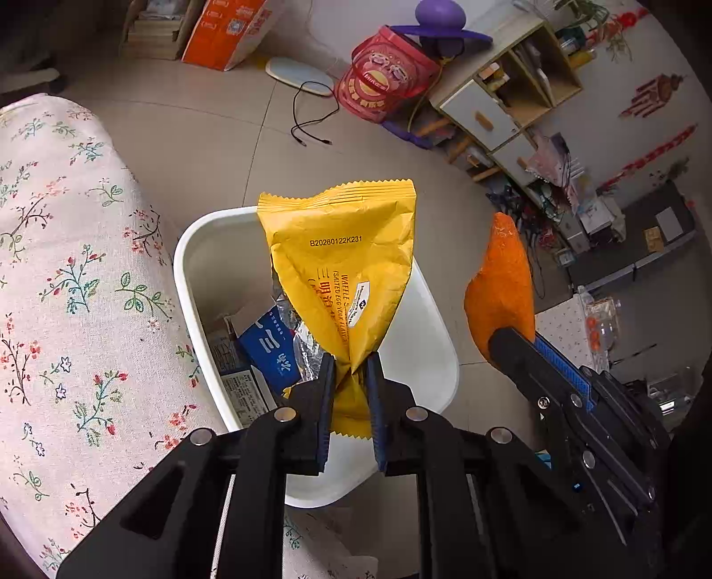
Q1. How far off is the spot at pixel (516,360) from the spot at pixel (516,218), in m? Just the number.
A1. 1.580

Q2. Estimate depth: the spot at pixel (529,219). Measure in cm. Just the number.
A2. 137.2

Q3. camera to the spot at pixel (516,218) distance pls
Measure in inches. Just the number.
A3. 51.9

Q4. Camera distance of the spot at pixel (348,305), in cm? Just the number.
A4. 12.4

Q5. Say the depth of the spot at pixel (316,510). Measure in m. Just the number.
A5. 0.337

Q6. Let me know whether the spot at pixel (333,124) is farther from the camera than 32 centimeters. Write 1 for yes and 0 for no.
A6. 1

